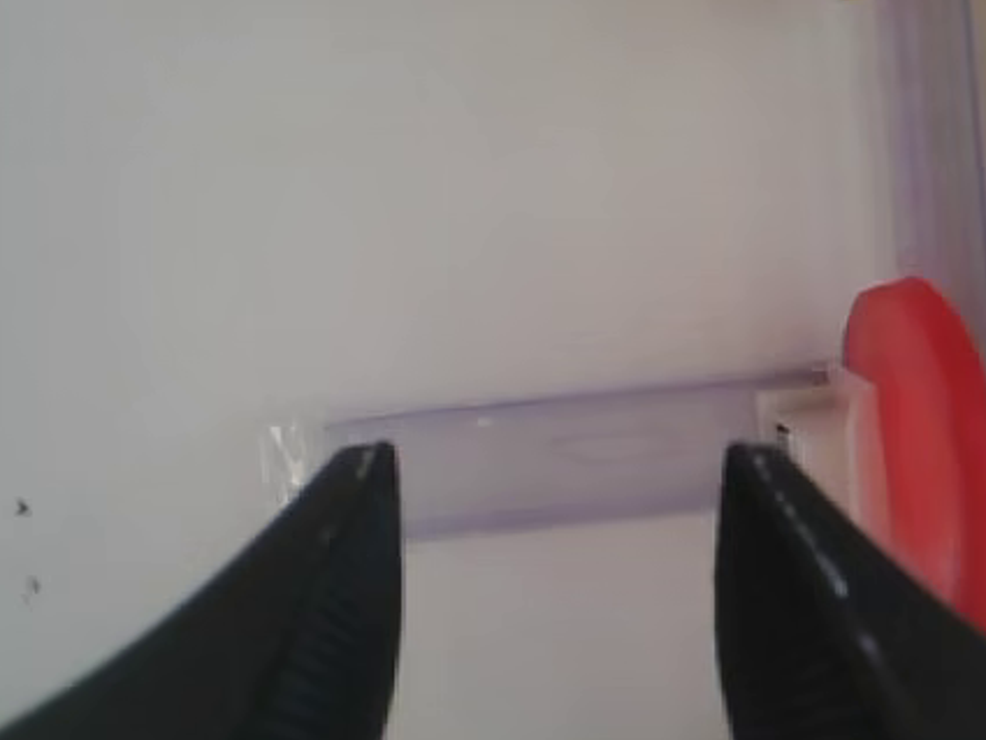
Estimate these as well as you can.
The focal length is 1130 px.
(1) how far sideways is the tomato slice at (910,346) from the tool tip
Solution: right 7.2 centimeters
(2) How far is the tomato slice at (910,346) beyond where the jaws currently end, along the gripper axis?
Solution: 10.4 centimeters
